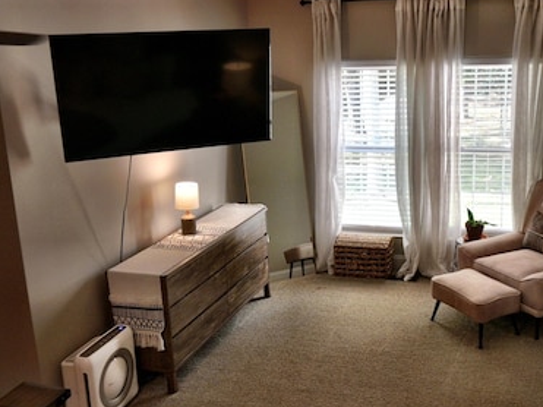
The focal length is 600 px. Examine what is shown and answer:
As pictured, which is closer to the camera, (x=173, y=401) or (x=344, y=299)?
(x=173, y=401)

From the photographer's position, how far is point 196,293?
3.81 metres

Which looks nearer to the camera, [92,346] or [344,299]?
[92,346]

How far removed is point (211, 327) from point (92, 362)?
894 millimetres

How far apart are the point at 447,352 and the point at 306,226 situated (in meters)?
1.92

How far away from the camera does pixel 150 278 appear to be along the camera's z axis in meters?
3.54

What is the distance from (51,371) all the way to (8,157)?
3.80ft

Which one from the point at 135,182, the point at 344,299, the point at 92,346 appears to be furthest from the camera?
the point at 344,299

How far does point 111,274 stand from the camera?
3.64 m

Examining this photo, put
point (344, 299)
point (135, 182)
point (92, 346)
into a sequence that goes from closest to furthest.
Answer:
point (92, 346) → point (135, 182) → point (344, 299)

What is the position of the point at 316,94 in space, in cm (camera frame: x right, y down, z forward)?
(39, -94, 516)

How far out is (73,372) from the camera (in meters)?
3.33

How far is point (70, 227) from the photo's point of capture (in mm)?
3525

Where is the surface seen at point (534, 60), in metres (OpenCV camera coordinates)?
(2.06, -1.12, 4.48)

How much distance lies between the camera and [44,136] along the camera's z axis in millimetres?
3330

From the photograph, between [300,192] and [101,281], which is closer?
[101,281]

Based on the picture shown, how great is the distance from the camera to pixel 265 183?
526cm

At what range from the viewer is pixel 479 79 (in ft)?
15.7

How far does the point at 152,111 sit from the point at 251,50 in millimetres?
736

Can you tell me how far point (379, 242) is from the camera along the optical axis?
517 centimetres

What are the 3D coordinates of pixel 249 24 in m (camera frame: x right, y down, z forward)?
(-0.19, -1.59, 5.38)

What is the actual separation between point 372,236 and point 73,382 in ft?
9.23

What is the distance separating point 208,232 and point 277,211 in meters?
1.17
